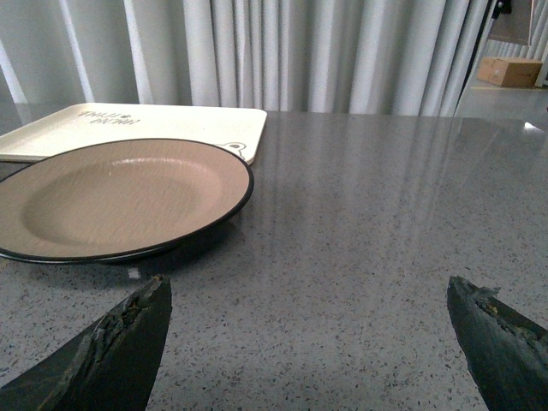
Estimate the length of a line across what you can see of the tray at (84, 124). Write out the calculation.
Actual span ≈ 39.5 cm
Edges: (10, 131), (260, 133)
Apparent span = √((260 − 10)² + (133 − 131)²) = 250 px
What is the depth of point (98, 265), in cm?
27.9
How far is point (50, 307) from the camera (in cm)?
24.0
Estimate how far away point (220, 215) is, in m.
0.262
